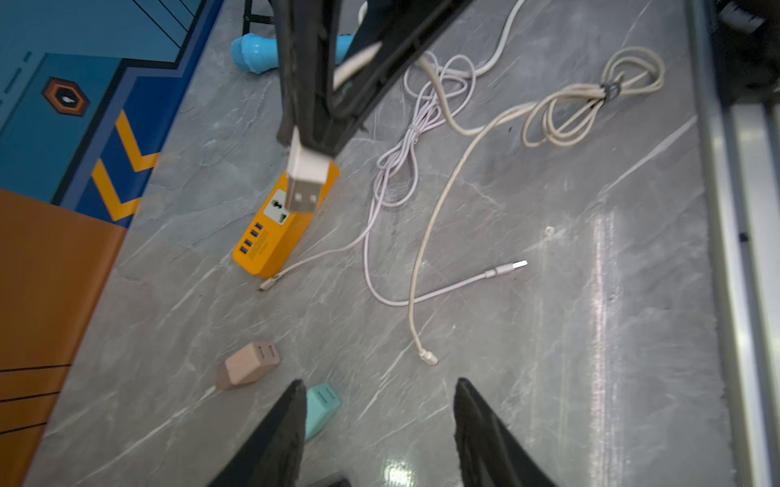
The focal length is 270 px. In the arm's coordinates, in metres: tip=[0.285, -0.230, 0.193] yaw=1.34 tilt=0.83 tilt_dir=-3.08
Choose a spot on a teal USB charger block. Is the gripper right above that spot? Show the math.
Teal USB charger block: at (323, 401)
Going straight down, the gripper lands at: (441, 354)
Offset right in the picture ≈ -0.104 m
Offset up in the picture ≈ -0.036 m
Picture right, in the arm's axes = (cos(yaw), sin(yaw)) = (cos(1.34), sin(1.34)) = (0.229, 0.973)
Picture up, in the arm's axes = (-sin(yaw), cos(yaw)) = (-0.973, 0.229)
Move = offset right · picture right + offset up · picture up = -0.104 · (0.229, 0.973) + (-0.036) · (-0.973, 0.229) = (0.011, -0.109) m
Target = tip + move = (0.285, -0.230) + (0.011, -0.109) = (0.296, -0.339) m
Distance to move = √(0.011² + (-0.109)²) = 0.110 m
Lined up (within 0.02 m)? 0.110 ≥ 0.02, so no
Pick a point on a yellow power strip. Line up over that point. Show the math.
Yellow power strip: at (274, 232)
Going straight down, the gripper lands at: (441, 354)
Offset right in the picture ≈ -0.177 m
Offset up in the picture ≈ 0.125 m
Picture right, in the arm's axes = (cos(yaw), sin(yaw)) = (cos(1.34), sin(1.34)) = (0.229, 0.973)
Picture up, in the arm's axes = (-sin(yaw), cos(yaw)) = (-0.973, 0.229)
Move = offset right · picture right + offset up · picture up = -0.177 · (0.229, 0.973) + 0.125 · (-0.973, 0.229) = (-0.162, -0.144) m
Target = tip + move = (0.285, -0.230) + (-0.162, -0.144) = (0.123, -0.374) m
Distance to move = √((-0.162)² + (-0.144)²) = 0.217 m
Lined up already (within 0.02 m)? 0.217 ≥ 0.02, so no
